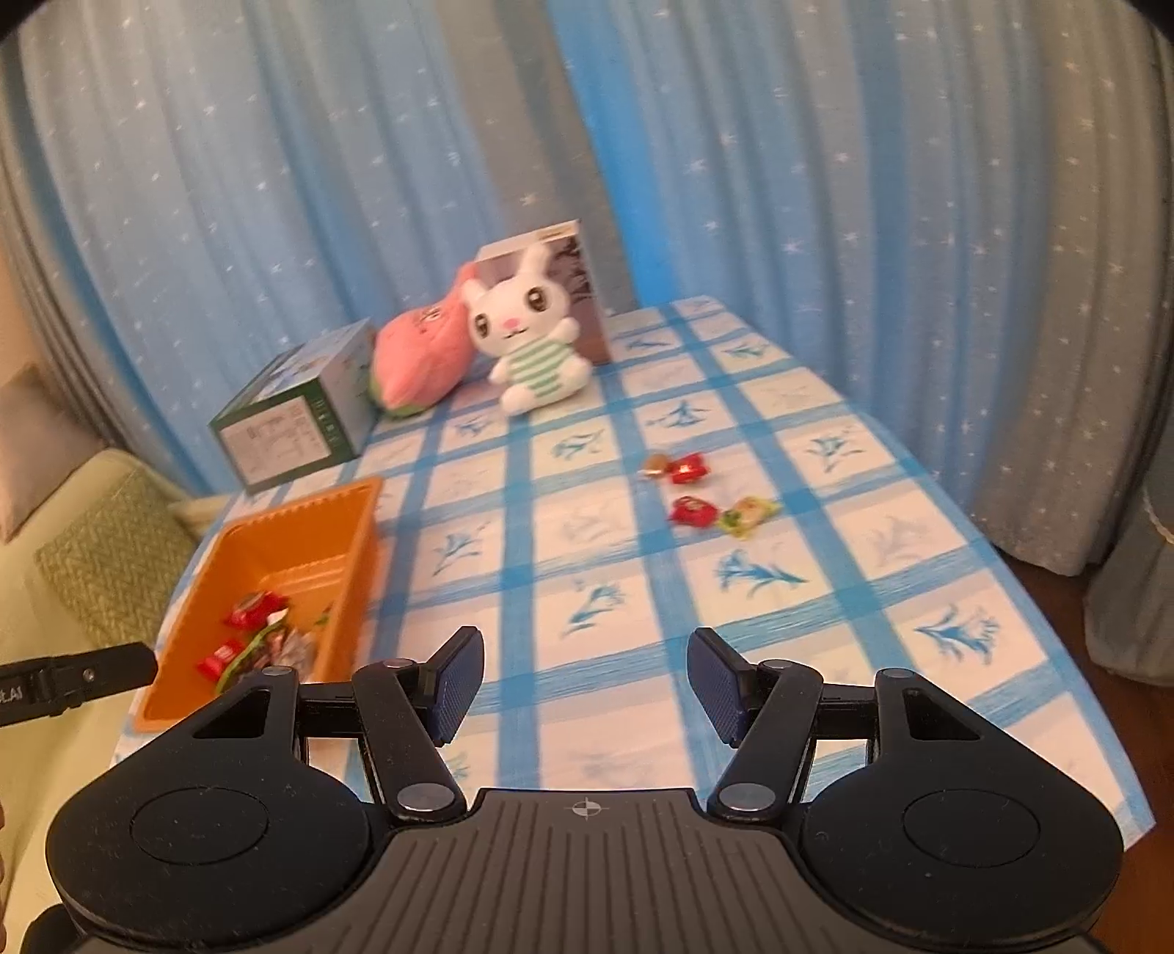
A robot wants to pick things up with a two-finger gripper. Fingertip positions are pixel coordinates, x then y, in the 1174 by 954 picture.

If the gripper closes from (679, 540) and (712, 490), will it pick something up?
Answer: Yes

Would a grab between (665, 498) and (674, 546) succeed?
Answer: No

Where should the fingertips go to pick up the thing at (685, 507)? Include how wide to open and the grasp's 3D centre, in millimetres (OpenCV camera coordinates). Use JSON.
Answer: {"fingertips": [[661, 502], [728, 527]], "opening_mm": 67, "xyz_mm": [88, 5, 439]}

